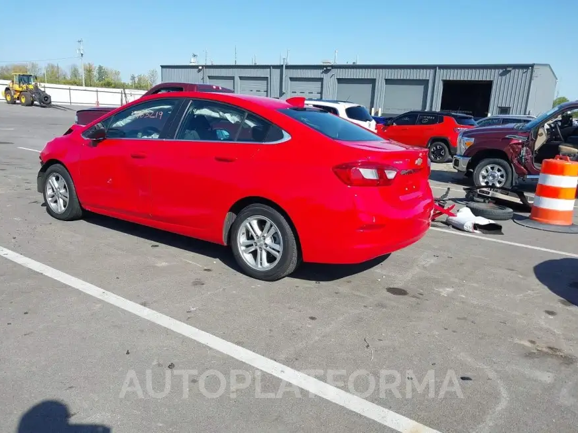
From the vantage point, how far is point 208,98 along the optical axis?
16.5 feet

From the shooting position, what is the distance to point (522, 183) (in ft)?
40.7

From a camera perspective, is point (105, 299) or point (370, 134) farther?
point (370, 134)

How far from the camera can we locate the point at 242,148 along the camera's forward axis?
4.62 metres

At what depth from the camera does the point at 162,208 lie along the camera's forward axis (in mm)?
5151

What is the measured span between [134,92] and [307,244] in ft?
205

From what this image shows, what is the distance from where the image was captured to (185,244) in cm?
567

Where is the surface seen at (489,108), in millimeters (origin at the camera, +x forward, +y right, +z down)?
(33680, 13408, -7247)

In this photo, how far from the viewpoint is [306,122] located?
4663 mm

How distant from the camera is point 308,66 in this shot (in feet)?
130

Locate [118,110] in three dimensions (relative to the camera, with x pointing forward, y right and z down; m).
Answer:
(5.72, -1.92, -1.20)

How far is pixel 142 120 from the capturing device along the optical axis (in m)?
5.47

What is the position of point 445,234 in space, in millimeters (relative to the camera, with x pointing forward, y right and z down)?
(6755, 2093, 235)

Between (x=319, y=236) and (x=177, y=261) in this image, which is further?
(x=177, y=261)

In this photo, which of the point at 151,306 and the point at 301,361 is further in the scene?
the point at 151,306

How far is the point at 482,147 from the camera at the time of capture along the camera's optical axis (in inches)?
406

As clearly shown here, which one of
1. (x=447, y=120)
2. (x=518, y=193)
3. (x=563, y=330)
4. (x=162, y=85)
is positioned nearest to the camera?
(x=563, y=330)

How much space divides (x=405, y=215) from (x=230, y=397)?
2.31m

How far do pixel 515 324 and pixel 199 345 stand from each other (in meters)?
2.46

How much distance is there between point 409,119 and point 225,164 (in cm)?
1383

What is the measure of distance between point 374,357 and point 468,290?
1754mm

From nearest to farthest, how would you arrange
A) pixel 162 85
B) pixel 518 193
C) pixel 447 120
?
pixel 518 193 < pixel 162 85 < pixel 447 120

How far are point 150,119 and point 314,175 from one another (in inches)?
85.9
